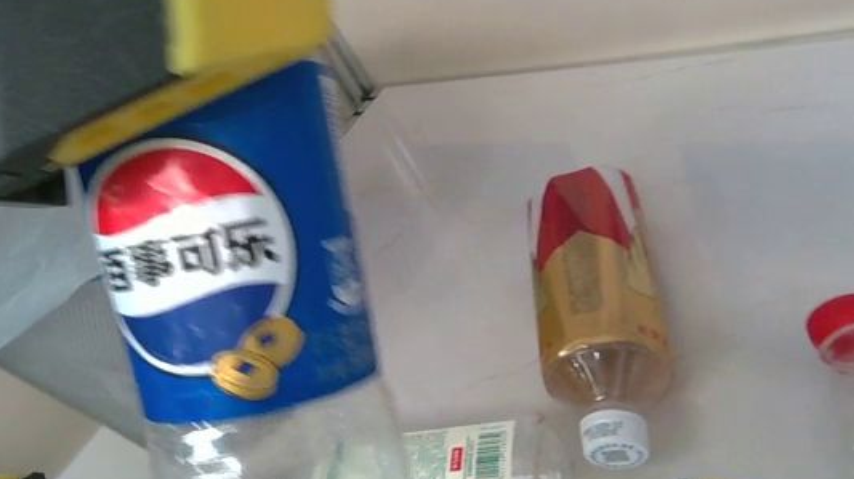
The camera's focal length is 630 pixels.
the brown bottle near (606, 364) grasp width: 2.4 in
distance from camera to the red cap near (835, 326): 10.7 in
